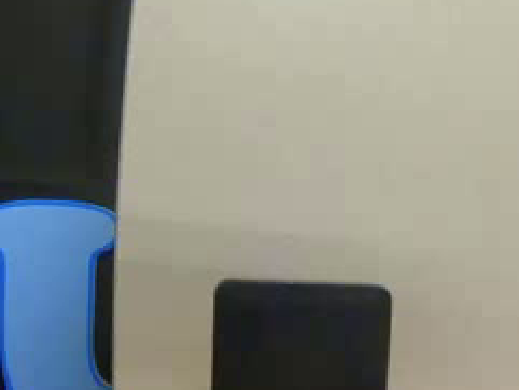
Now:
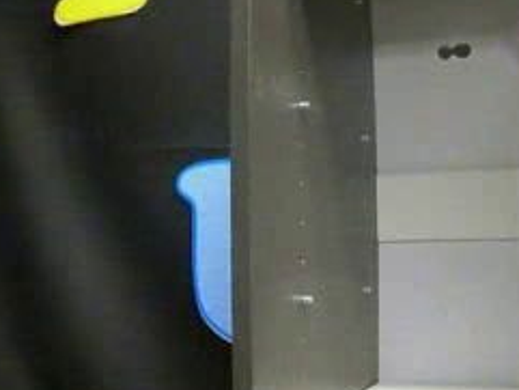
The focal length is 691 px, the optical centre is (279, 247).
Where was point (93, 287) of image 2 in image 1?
out of view
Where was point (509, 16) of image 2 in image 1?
hidden
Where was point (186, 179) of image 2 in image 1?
out of view
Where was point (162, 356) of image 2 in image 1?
out of view
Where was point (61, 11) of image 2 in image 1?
out of view
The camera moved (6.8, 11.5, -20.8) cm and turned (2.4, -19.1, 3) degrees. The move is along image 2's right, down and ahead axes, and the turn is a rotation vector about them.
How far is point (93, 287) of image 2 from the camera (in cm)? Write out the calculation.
Match in image 1: out of view, so can't triangulate
Depth ≈ 97.7 cm
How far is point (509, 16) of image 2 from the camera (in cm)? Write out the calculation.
Match in image 1: hidden, so can't triangulate
Depth ≈ 63.4 cm
